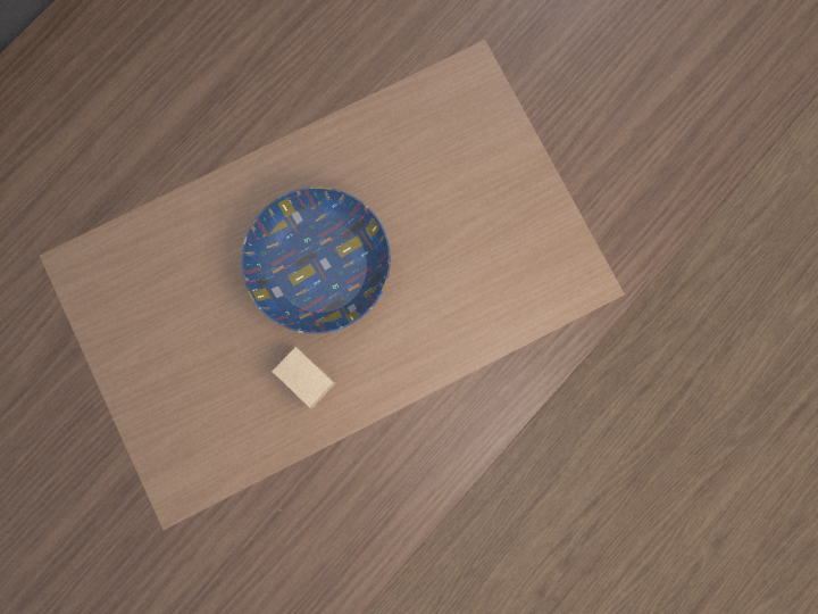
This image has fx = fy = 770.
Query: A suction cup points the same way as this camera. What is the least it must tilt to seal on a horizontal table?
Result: approx. 7 degrees
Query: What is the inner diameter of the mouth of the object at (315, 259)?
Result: approx. 17 cm
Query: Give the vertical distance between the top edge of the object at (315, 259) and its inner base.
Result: approx. 4 cm
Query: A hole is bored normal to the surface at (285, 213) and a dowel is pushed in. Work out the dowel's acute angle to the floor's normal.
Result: approx. 52 degrees
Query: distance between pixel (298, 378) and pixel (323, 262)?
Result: approx. 15 cm
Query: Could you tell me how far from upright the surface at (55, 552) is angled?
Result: approx. 90 degrees
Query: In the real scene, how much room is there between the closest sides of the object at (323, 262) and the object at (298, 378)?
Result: approx. 2 cm
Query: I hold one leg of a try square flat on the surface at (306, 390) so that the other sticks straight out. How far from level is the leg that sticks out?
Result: approx. 90 degrees
